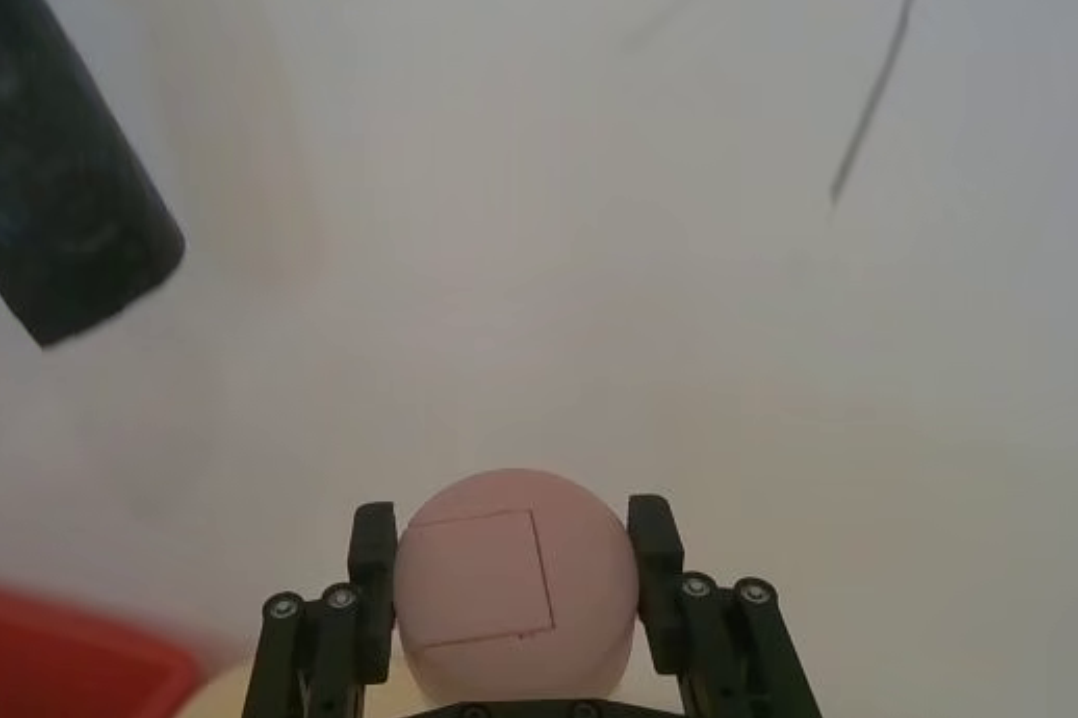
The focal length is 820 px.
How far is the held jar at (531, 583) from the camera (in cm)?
15.7
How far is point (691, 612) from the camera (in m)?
0.144
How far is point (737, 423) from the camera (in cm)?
28.3
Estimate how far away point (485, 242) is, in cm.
28.8
